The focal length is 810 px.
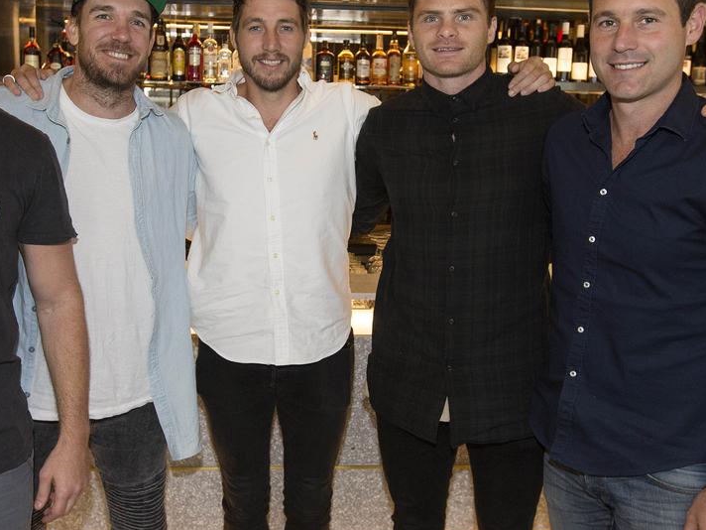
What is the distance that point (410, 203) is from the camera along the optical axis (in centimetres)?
177

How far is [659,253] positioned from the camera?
1.35 m

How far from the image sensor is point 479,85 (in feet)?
5.81

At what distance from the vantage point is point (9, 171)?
4.23 ft

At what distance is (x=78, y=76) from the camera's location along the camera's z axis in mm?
1716

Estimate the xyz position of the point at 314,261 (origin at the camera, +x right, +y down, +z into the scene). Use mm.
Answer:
(-91, -9, 1893)

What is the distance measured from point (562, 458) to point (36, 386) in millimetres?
1053

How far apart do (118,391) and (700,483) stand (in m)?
1.11

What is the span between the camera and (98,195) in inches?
65.4

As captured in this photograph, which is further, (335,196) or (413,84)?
(413,84)

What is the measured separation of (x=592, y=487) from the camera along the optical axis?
1487 millimetres

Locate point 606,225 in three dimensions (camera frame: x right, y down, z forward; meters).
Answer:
(0.42, -0.07, 1.40)

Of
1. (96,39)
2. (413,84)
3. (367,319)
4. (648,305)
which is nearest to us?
(648,305)

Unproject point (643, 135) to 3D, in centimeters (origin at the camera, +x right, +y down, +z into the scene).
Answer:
(48, -22, 139)

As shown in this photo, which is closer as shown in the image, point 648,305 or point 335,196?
point 648,305

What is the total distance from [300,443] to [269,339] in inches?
10.5

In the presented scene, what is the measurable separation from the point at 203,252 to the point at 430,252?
1.82 ft

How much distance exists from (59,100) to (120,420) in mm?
707

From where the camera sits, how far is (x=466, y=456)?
2.64 metres

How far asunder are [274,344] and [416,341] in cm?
34

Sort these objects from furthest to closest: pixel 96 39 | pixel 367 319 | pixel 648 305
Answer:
pixel 367 319
pixel 96 39
pixel 648 305

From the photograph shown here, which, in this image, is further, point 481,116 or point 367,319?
point 367,319

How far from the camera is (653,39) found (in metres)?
1.35
